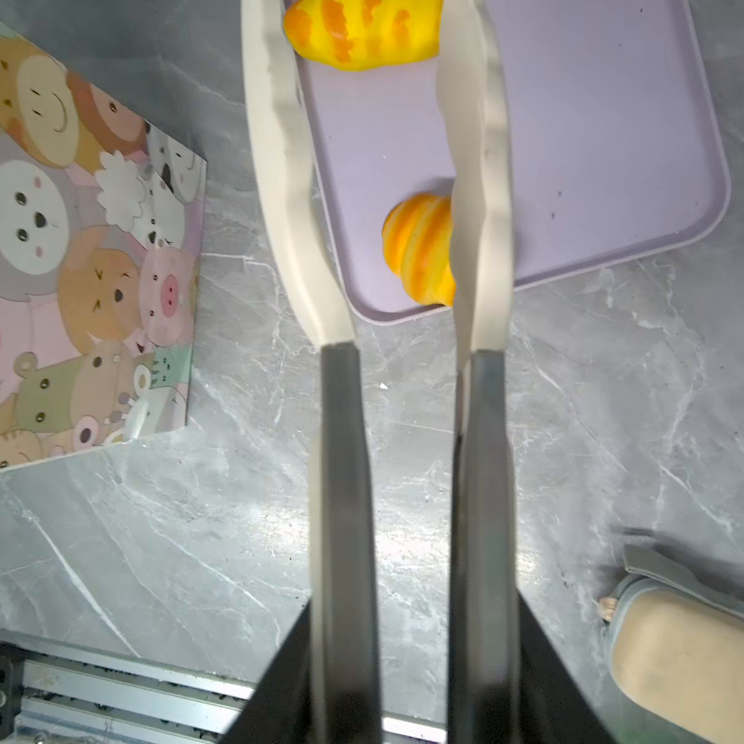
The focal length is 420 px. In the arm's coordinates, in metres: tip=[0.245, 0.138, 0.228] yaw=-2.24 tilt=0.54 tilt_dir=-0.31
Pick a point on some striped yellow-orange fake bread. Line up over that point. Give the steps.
Striped yellow-orange fake bread: at (416, 228)
Going straight down, the gripper lands at: (470, 442)
Offset right in the picture: about -0.028 m
Offset up in the picture: about 0.132 m
Picture right, in the arm's axes = (cos(yaw), sin(yaw)) = (cos(-2.24), sin(-2.24)) = (-0.620, -0.784)
Picture up, in the arm's axes = (-sin(yaw), cos(yaw)) = (0.784, -0.620)
Move = offset right * picture right + offset up * picture up = -0.028 * (-0.620, -0.784) + 0.132 * (0.784, -0.620) = (0.121, -0.060) m
New position = tip + move = (0.245, 0.138) + (0.121, -0.060) = (0.366, 0.078) m
Distance to move = sqrt(0.121^2 + (-0.060)^2) = 0.135 m
Already lined up (within 0.02 m)? 0.135 >= 0.02, so no
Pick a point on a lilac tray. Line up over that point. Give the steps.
Lilac tray: at (615, 141)
Going straight down, the gripper lands at: (470, 442)
Offset right in the picture: about 0.101 m
Offset up in the picture: about 0.198 m
Picture right, in the arm's axes = (cos(yaw), sin(yaw)) = (cos(-2.24), sin(-2.24)) = (-0.620, -0.784)
Picture up, in the arm's axes = (-sin(yaw), cos(yaw)) = (0.784, -0.620)
Move = offset right * picture right + offset up * picture up = 0.101 * (-0.620, -0.784) + 0.198 * (0.784, -0.620) = (0.093, -0.202) m
New position = tip + move = (0.245, 0.138) + (0.093, -0.202) = (0.338, -0.064) m
Distance to move = sqrt(0.093^2 + (-0.202)^2) = 0.222 m
Already lined up (within 0.02 m)? 0.222 >= 0.02, so no
